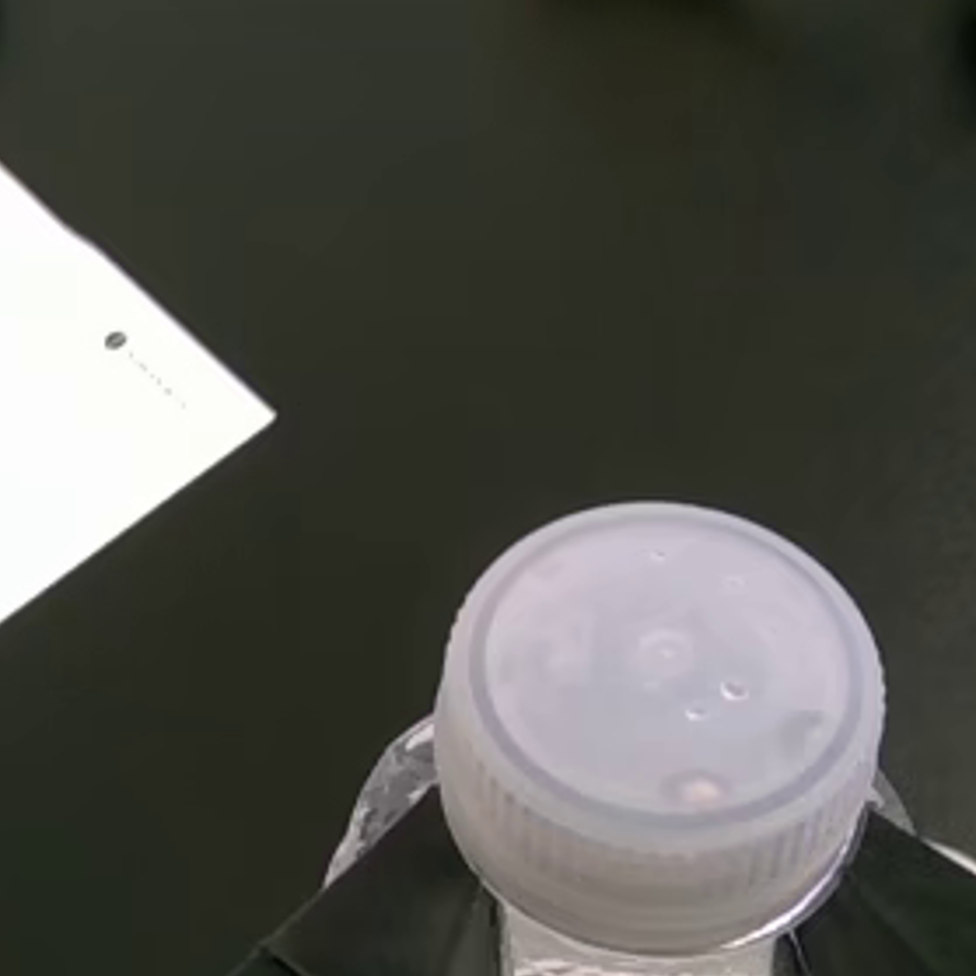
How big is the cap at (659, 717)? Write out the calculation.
True span ≈ 3.0 cm
Opposite edges: (617, 953), (697, 509)
Span in the image = √((697 - 617)² + (953 - 509)²) = 451 px
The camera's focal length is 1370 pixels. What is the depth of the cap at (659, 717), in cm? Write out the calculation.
Depth = focal length × true span / span in the image = 1370 × 3.0 / 451 = 9.1 cm
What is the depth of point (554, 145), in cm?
50.0
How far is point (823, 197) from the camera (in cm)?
46.9
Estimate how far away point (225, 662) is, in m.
0.399
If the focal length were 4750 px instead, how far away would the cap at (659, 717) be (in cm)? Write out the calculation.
Depth = focal length × true span / span in the image = 4750 × 3.0 / 451 = 31.6 cm
